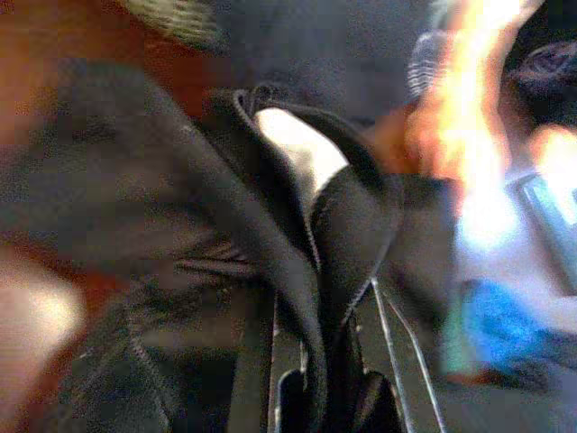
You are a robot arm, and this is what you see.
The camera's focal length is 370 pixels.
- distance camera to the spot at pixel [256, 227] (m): 0.081
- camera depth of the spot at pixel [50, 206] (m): 0.146
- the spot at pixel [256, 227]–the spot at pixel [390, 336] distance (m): 0.035
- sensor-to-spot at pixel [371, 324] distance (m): 0.070
